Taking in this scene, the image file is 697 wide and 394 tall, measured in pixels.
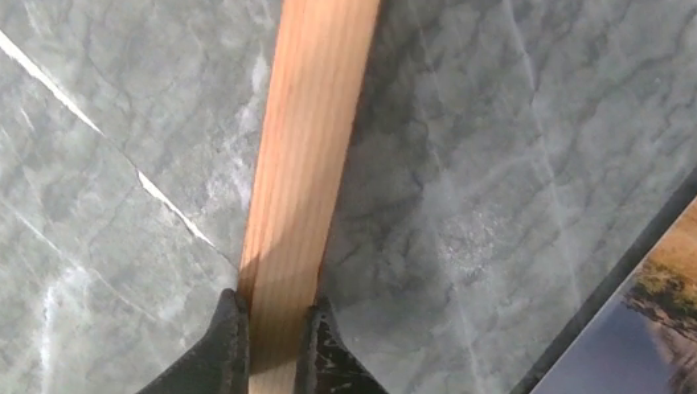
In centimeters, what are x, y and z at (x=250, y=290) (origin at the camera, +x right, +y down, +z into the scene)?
(-2.4, 2.2, 13.4)

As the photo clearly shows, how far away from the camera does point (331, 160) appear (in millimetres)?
125

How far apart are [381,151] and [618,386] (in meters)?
0.086

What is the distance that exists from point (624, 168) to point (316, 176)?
0.070 meters

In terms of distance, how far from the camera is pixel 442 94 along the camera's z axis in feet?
0.434

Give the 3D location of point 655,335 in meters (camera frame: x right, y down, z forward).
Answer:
(0.075, 0.034, 0.141)

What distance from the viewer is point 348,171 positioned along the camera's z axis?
0.140 metres

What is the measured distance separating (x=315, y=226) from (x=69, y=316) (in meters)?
0.086

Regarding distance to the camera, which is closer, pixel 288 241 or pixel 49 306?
pixel 288 241

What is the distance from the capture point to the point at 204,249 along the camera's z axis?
0.150m

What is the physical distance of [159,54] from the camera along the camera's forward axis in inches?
5.30

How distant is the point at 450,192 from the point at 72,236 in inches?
4.00

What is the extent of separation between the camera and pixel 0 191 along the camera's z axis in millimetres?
149

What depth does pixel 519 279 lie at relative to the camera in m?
0.145

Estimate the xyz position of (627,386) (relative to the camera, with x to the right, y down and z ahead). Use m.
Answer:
(0.071, 0.049, 0.147)

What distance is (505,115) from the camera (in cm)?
13.3

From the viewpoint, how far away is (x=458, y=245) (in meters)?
0.143

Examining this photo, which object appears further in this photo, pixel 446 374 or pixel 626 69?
pixel 446 374

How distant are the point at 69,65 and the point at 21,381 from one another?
0.102 m

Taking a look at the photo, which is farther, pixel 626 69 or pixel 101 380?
pixel 101 380

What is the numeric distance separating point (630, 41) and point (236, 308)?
0.337 feet
